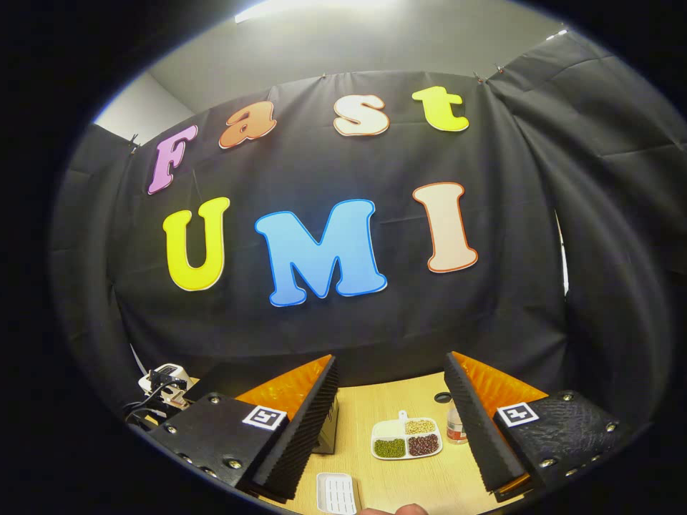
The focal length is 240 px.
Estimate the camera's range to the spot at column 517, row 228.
0.525 m

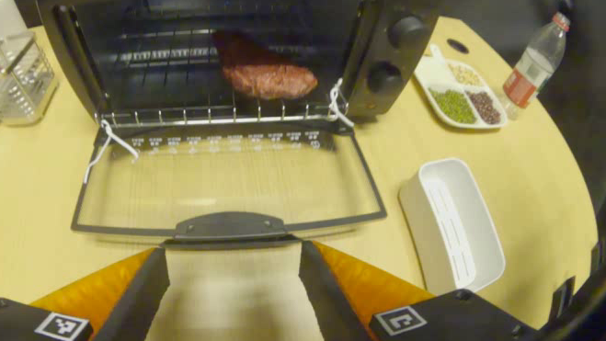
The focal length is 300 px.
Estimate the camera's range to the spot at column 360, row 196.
0.304 m

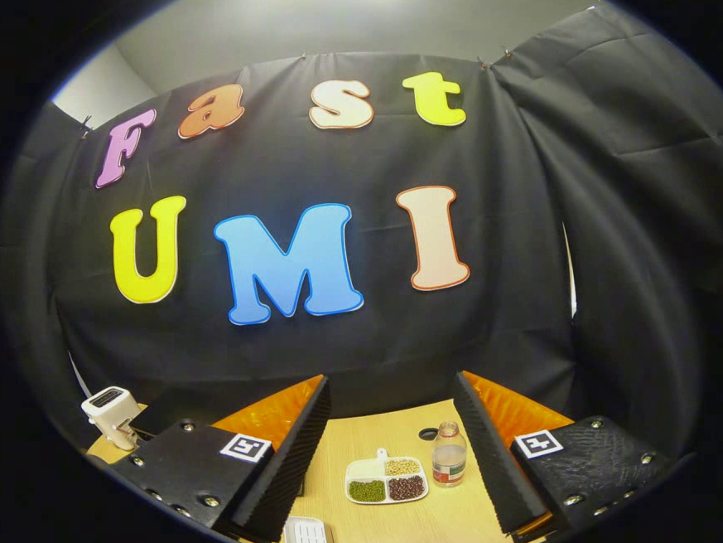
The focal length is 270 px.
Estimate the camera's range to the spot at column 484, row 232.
0.630 m

